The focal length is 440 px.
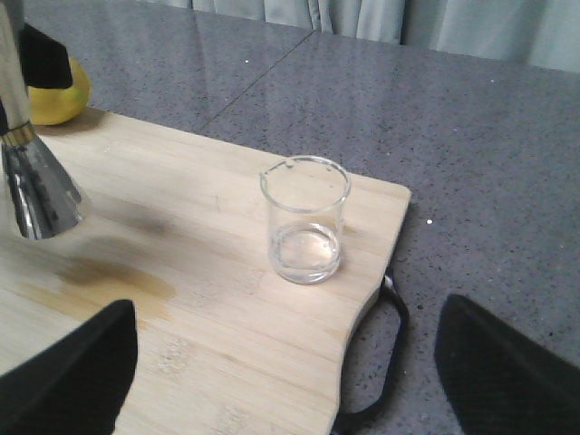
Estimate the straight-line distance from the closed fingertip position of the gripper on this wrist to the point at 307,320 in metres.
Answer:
0.127

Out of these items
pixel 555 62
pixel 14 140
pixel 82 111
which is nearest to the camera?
pixel 14 140

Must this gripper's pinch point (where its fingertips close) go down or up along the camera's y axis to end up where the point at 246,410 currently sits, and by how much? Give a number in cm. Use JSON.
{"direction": "down", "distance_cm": 6.0}

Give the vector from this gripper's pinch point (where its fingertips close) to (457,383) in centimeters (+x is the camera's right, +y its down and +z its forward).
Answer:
(3.8, 0.9, -1.3)

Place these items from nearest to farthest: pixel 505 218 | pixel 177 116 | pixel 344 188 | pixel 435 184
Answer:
pixel 344 188 → pixel 505 218 → pixel 435 184 → pixel 177 116

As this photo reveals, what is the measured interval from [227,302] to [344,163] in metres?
0.182

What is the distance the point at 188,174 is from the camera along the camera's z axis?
34.1cm

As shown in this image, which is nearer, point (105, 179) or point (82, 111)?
point (105, 179)

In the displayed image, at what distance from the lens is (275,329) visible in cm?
23.7

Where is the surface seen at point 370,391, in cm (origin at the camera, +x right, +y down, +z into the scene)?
(3.9, 9.4, 22.8)

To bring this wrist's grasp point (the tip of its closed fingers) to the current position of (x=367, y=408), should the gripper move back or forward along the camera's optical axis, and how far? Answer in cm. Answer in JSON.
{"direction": "forward", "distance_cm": 9.4}

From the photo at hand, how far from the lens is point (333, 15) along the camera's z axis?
61.1cm

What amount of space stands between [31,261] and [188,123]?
206 mm

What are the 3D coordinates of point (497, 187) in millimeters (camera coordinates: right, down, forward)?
(165, -17, 361)

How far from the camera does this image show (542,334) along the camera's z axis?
256 millimetres

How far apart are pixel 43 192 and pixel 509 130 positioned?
1.293ft

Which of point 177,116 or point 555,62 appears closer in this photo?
point 177,116

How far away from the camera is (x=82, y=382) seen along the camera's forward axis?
0.087m

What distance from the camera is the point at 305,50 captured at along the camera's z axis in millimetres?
574

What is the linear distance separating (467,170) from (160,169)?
252mm

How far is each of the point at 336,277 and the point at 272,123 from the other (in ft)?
0.710

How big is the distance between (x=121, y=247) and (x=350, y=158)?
20.5cm

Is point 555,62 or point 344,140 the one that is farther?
point 555,62

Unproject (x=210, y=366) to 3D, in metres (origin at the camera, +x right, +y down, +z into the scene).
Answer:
(-0.041, 0.078, 0.220)

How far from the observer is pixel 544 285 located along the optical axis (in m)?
0.283

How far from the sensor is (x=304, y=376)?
0.216 metres

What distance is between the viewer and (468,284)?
0.932 ft
